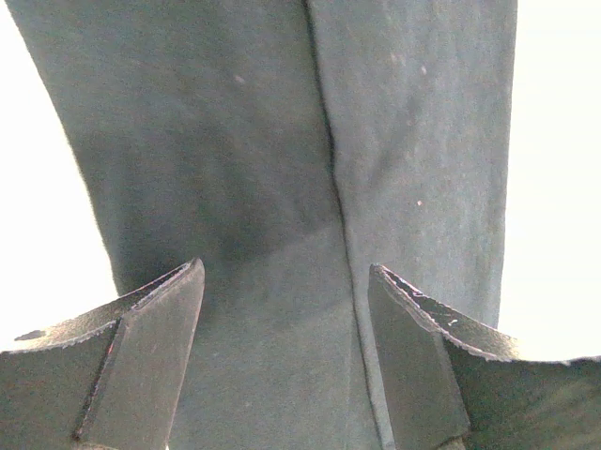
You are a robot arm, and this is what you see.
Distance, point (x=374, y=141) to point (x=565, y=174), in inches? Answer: approx. 8 inches
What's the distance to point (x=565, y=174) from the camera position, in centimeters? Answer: approx. 28 centimeters
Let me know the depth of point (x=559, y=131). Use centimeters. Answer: approx. 26 centimeters
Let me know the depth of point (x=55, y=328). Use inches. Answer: approx. 3 inches
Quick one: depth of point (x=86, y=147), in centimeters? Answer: approx. 13 centimeters
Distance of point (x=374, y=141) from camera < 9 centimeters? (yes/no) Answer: no
